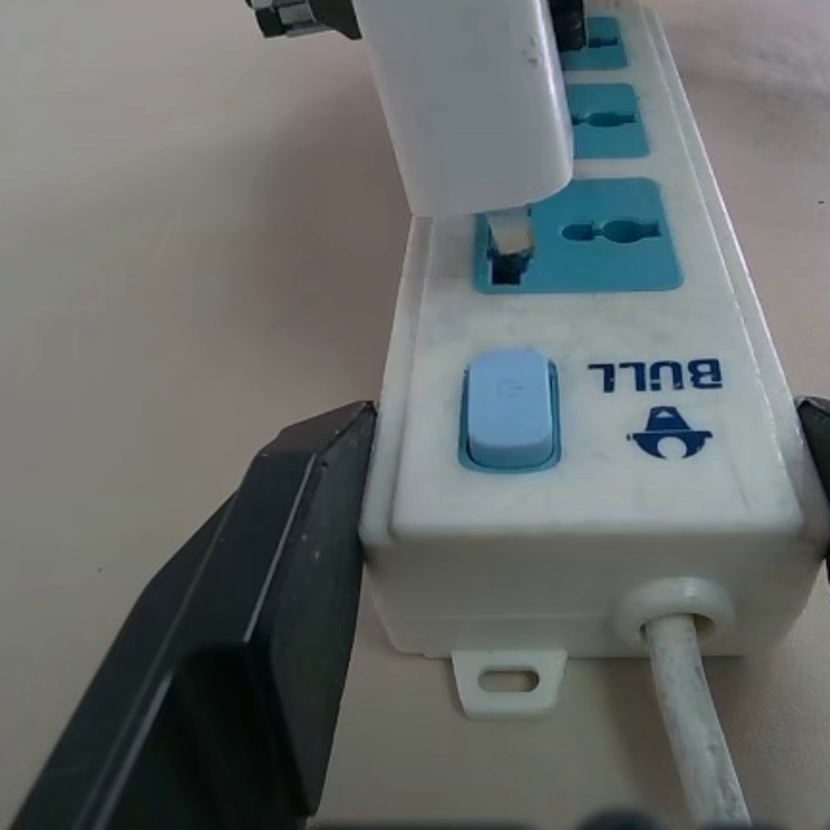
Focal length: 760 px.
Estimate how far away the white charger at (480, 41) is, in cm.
9.6
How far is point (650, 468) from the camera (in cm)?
9.4
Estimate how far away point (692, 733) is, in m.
0.085
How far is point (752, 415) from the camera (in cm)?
9.9
